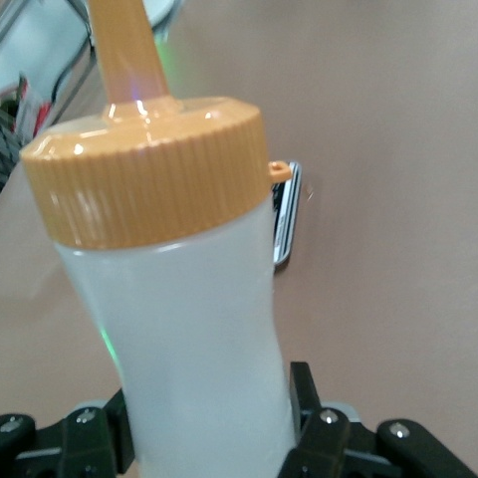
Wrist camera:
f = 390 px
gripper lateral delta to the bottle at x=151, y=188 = Left: 1.1 centimetres
